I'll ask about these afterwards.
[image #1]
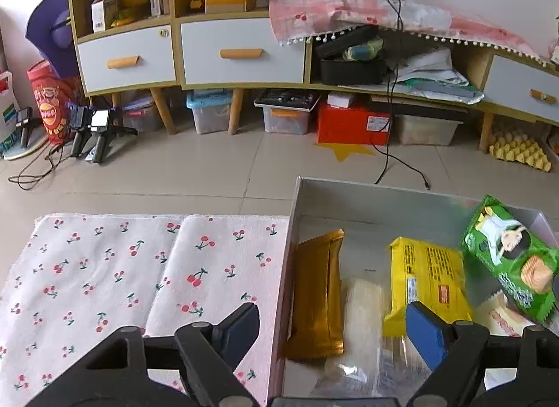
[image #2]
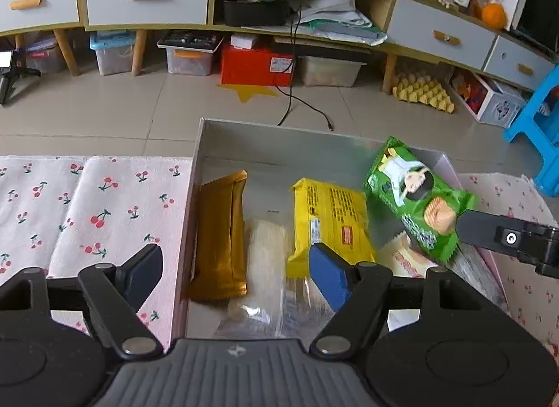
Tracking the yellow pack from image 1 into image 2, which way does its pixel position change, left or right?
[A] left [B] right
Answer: [A] left
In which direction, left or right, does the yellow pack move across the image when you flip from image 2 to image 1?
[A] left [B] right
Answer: [B] right
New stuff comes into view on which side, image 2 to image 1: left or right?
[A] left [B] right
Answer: [A] left
